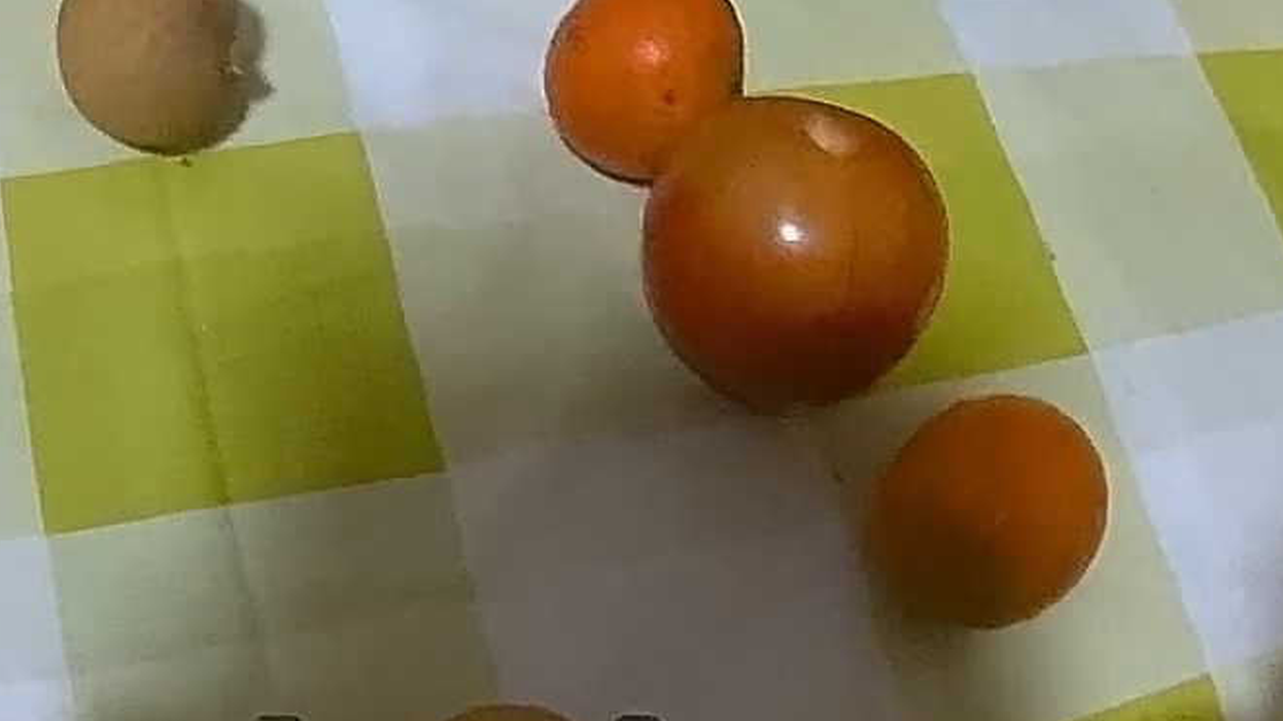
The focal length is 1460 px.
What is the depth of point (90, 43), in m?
0.20
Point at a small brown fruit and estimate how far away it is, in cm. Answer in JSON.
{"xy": [148, 26], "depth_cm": 19.5}
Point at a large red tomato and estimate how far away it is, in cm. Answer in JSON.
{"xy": [796, 238], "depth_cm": 18.5}
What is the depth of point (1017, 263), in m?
0.23
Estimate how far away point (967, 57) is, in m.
0.25
